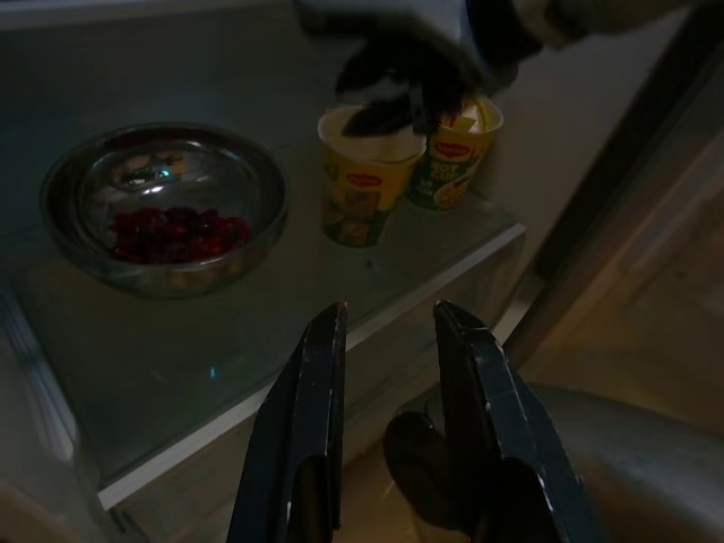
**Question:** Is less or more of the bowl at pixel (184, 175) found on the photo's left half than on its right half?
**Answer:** more

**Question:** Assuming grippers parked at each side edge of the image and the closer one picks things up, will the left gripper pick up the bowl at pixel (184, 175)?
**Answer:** yes

